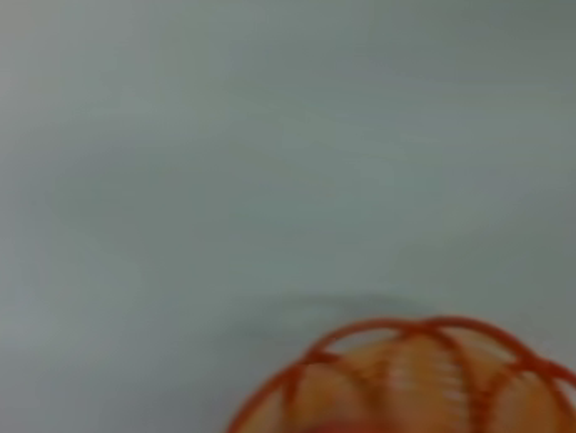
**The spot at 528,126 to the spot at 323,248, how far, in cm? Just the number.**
9.2

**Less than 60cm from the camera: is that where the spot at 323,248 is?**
yes

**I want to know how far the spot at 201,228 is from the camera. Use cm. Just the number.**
37.5

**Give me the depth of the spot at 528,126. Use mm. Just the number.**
390

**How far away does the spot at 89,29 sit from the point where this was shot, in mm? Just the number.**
435

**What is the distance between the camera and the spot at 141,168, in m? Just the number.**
0.393

